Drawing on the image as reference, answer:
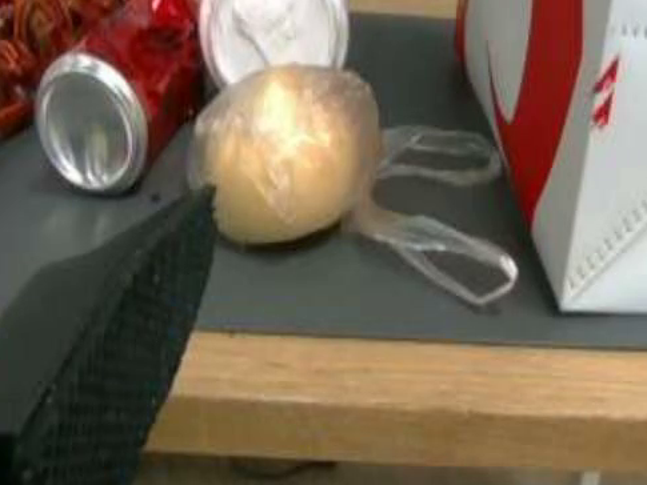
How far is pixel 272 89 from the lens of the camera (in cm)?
31.3

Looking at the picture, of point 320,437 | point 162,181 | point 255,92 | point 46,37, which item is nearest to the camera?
point 320,437

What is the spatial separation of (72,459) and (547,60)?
243 mm

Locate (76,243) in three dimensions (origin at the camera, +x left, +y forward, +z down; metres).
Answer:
(0.115, 0.330, -0.001)

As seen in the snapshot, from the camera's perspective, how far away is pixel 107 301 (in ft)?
0.308

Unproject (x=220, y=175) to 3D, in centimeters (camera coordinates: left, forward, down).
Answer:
(4.6, 31.1, -2.4)

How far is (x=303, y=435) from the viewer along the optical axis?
0.823 feet

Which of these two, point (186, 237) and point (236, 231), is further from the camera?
point (236, 231)

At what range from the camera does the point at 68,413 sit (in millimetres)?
83

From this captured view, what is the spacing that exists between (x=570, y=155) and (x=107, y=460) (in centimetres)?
21.7

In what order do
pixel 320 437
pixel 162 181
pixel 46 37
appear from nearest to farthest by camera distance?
1. pixel 320 437
2. pixel 162 181
3. pixel 46 37

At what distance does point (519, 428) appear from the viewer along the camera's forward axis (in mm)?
236

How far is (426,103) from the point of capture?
45.4 centimetres

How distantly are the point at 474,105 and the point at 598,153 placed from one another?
21.1 centimetres

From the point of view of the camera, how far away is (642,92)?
0.234 metres

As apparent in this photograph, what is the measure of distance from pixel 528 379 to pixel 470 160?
0.160 m

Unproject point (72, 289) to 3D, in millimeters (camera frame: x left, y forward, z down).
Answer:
(34, 97, 5)

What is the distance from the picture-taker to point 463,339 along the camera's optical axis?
0.876ft

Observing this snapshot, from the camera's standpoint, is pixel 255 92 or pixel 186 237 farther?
pixel 255 92

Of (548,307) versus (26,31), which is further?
(26,31)

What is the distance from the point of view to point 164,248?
10.7 cm

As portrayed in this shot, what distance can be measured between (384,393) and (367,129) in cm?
11.8

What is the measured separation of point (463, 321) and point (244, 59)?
0.654 feet
